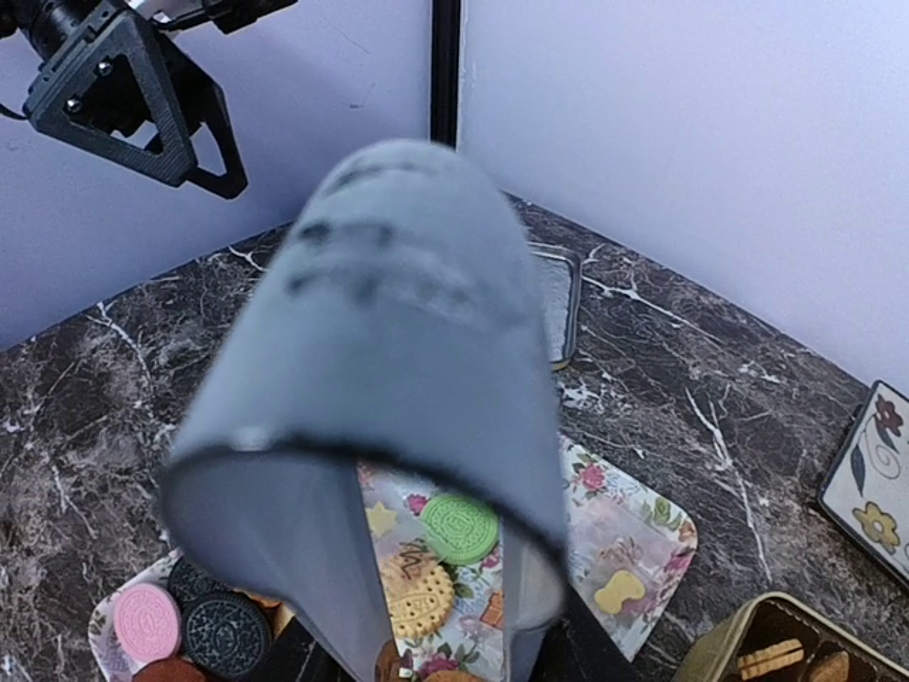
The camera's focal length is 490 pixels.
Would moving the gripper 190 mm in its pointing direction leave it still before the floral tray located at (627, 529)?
No
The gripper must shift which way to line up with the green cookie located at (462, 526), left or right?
Right
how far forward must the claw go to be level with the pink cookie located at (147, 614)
About 5.0 cm
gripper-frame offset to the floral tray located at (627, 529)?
Right by 10.8 cm, then down by 12.2 cm, then forward by 12.3 cm
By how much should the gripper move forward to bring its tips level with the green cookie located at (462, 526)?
About 12.4 cm
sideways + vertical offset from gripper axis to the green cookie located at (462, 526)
Right by 1.1 cm, then down by 11.4 cm
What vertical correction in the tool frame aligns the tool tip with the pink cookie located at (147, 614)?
Down by 12.1 cm
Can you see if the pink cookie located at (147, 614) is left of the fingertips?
Yes
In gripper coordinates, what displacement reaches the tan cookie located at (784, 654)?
Right by 15.7 cm, then down by 10.8 cm, then forward by 1.5 cm
